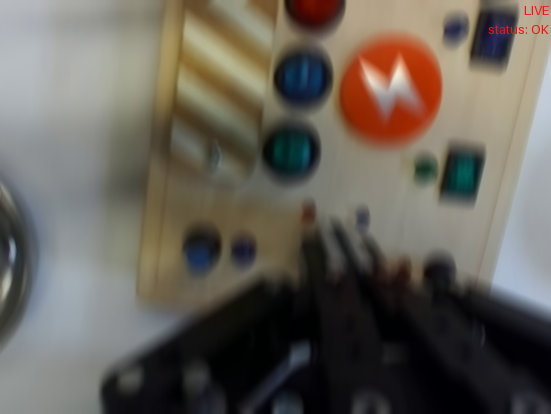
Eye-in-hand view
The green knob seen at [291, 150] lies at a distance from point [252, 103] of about 2.3 cm.
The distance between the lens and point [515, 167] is 17.8 cm.
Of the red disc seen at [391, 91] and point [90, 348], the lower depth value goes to the red disc seen at [391, 91].
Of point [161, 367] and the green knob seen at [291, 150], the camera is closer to point [161, 367].
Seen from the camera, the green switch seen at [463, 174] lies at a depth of 17.3 cm.
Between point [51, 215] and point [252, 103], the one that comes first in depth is point [252, 103].
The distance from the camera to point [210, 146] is 15.6 cm.
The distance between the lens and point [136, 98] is 18.3 cm.
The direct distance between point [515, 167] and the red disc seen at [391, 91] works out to 6.2 cm.
